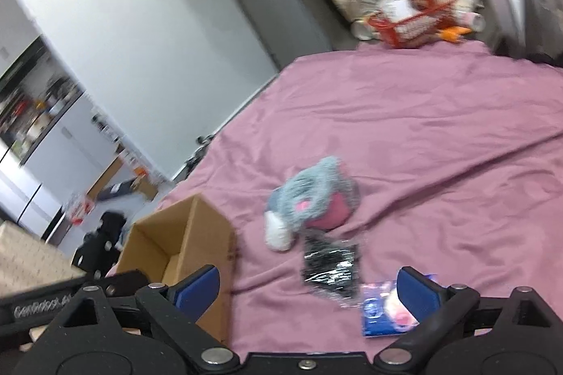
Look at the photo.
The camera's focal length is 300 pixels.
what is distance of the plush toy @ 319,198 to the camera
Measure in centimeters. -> 32 cm
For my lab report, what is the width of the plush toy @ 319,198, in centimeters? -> 7 cm
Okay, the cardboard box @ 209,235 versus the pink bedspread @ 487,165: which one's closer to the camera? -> the pink bedspread
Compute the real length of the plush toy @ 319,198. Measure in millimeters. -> 123 mm
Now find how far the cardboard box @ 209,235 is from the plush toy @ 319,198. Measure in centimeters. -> 15 cm
